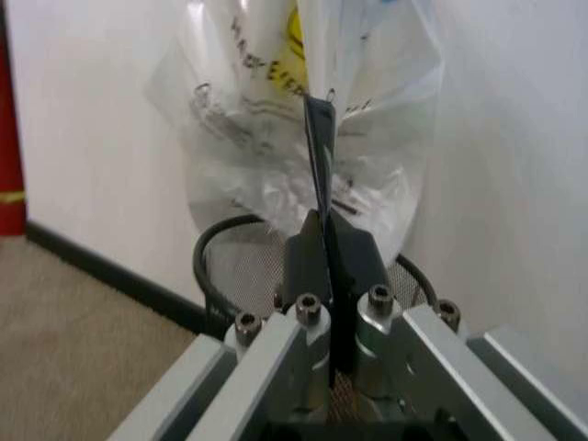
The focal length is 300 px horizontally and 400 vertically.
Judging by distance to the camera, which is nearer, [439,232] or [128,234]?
[439,232]

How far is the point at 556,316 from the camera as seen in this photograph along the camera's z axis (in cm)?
36.6

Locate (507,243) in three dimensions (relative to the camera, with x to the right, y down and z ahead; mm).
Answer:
(276, 18, 374)

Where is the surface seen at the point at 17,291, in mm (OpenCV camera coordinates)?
(-599, 112, 652)

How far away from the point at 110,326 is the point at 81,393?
0.441 feet

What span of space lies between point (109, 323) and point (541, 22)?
77.4 cm

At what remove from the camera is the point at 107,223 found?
0.693m

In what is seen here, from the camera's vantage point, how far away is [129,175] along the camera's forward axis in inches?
25.03

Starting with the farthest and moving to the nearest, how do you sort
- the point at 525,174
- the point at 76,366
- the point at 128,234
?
the point at 128,234 → the point at 76,366 → the point at 525,174

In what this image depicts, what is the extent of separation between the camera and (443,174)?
15.39 inches

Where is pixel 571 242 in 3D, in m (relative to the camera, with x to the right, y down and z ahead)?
(0.333, 0.016, 0.349)

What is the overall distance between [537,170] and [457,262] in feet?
0.399

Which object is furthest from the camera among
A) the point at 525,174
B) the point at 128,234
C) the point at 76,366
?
the point at 128,234

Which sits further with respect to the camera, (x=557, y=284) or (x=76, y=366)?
(x=76, y=366)

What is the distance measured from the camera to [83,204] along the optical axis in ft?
2.382

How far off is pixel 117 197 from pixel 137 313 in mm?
199

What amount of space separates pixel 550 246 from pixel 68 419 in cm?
68.2

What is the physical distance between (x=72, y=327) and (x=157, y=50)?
1.431 feet

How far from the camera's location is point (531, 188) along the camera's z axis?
356 millimetres

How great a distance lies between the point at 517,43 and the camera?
0.341 m

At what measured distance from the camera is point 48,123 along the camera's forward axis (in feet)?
2.434

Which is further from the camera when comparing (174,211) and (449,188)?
(174,211)

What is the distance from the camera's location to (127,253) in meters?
0.683
